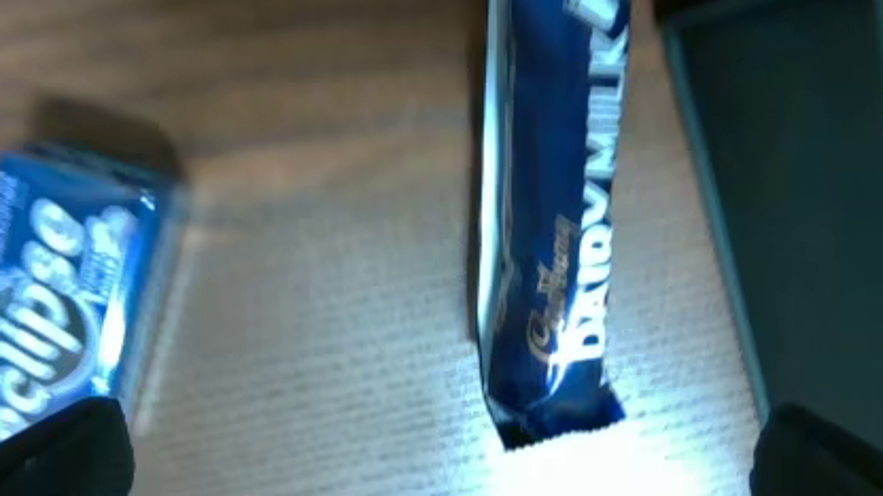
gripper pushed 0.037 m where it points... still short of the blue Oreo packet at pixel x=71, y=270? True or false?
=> true
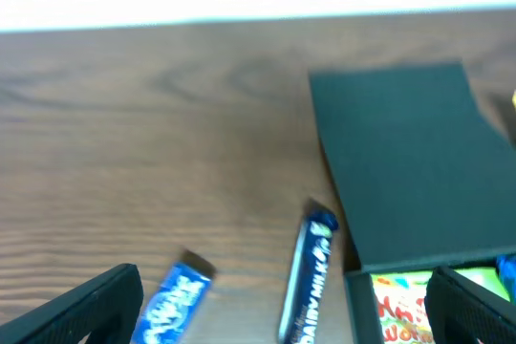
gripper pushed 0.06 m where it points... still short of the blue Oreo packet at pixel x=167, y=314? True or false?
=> true
